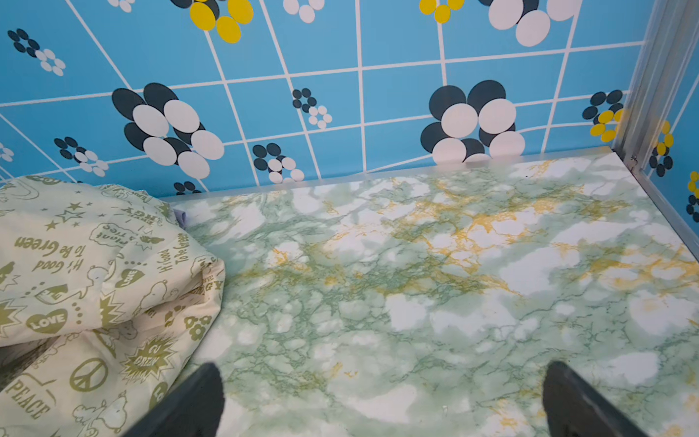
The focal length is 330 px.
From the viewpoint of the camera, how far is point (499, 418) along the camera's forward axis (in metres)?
0.282

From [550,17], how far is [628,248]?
0.275m

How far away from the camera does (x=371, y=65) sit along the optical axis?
452 mm

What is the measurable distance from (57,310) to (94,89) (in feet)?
1.119

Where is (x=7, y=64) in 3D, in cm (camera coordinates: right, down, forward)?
(-50.9, -22.0, 53.1)

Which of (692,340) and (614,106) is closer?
(692,340)

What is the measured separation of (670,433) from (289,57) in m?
0.539

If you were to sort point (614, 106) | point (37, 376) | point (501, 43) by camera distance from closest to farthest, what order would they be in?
1. point (37, 376)
2. point (501, 43)
3. point (614, 106)

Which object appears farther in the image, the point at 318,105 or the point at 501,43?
the point at 318,105

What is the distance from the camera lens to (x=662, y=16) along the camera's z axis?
344 mm

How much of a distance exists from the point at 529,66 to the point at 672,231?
0.820 feet

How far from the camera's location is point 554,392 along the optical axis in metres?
0.089

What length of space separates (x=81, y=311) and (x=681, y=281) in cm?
60.2

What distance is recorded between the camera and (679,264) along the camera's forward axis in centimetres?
31.7

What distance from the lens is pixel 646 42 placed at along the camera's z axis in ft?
1.220

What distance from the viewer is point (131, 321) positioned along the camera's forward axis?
1.445ft

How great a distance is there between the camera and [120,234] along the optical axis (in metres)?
0.432

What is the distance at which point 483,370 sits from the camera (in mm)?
308

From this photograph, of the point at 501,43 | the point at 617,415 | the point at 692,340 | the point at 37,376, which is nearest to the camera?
the point at 617,415

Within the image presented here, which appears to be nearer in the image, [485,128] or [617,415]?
[617,415]

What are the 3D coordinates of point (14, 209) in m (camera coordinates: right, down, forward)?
(-0.383, -0.012, 0.422)

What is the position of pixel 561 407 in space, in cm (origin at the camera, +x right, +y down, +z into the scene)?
(5.5, 4.6, 8.6)

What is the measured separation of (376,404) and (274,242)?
0.250 metres
